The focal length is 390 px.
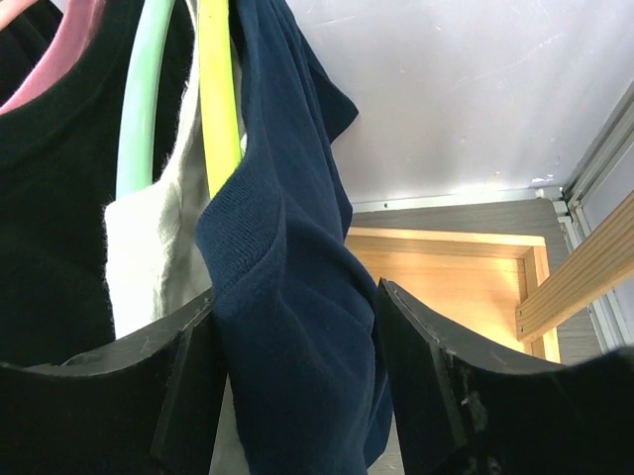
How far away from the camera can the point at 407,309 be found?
0.108 m

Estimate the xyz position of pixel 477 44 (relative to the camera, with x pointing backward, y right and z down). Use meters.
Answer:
(-0.433, 0.187, -0.223)

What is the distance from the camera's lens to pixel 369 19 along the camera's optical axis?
0.411 meters

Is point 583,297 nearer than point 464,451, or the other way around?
point 464,451

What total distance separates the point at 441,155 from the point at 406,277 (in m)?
0.194

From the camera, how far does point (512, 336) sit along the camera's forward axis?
0.529m

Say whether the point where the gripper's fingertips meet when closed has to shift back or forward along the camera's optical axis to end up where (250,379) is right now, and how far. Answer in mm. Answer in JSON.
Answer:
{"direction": "back", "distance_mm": 37}

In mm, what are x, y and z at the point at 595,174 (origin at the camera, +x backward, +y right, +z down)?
(-586, 433, -103)

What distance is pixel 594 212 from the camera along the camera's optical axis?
2.023ft

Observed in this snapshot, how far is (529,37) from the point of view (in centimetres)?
42.4

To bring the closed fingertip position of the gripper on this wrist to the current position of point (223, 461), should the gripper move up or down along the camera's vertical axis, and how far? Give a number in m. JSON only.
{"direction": "down", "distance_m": 0.053}

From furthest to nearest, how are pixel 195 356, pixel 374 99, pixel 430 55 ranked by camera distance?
pixel 374 99 > pixel 430 55 > pixel 195 356

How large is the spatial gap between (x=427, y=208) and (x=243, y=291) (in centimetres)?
60.3

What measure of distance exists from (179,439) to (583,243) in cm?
38.2

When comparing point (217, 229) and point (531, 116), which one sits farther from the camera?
point (531, 116)

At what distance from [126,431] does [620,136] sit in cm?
66.0

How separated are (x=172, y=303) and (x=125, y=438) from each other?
7.2 centimetres

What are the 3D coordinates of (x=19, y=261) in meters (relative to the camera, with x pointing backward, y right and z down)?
(-0.178, -0.135, 0.009)

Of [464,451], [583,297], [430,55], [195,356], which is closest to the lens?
[464,451]

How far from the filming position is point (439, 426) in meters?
0.078

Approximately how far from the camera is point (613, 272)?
0.300 m

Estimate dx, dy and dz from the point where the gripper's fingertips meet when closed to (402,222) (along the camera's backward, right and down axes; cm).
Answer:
(-51.4, 15.7, -5.2)

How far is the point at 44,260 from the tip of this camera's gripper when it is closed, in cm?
13.6

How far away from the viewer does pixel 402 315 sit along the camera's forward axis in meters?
0.107

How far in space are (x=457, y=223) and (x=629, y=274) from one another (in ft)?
1.162

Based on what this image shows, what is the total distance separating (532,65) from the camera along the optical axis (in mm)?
455
